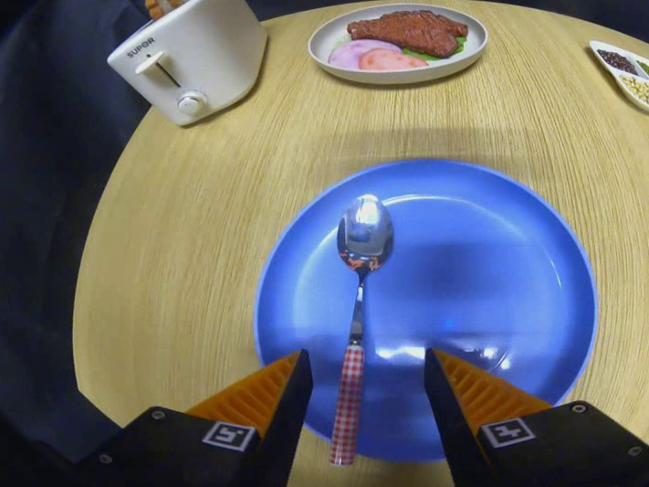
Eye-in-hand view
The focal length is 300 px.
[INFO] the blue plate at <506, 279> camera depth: 6.2 in
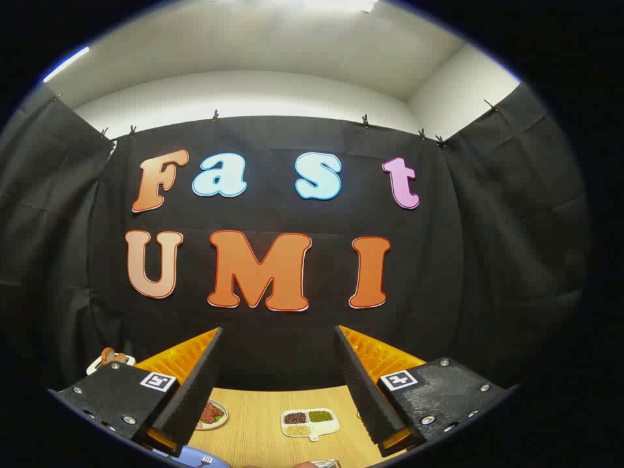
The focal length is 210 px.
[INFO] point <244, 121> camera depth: 33.3 in
